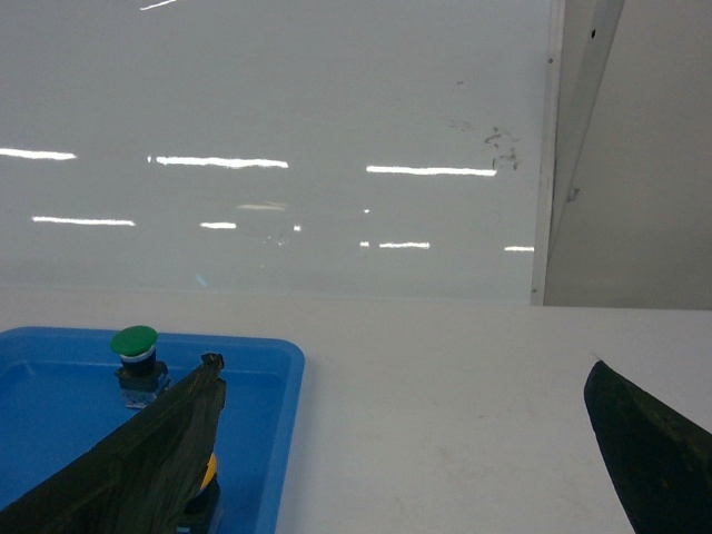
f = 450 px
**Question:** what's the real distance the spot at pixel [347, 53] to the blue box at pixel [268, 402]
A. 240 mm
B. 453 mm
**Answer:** B. 453 mm

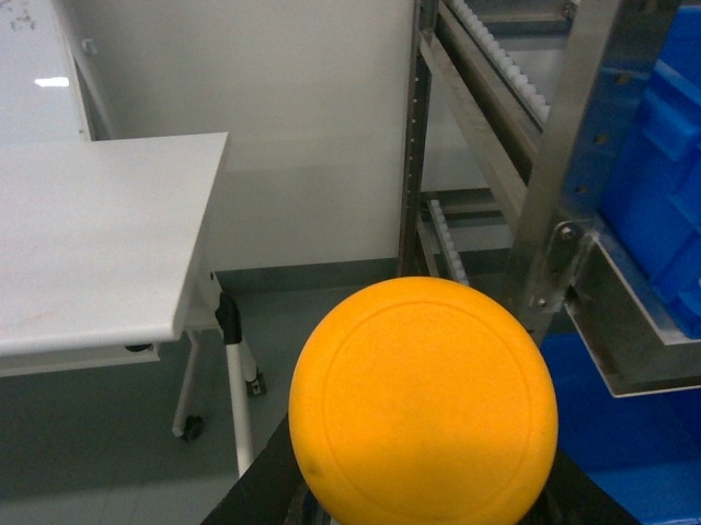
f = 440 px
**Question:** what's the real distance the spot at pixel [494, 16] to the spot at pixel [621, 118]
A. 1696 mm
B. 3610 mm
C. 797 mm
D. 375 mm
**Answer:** C. 797 mm

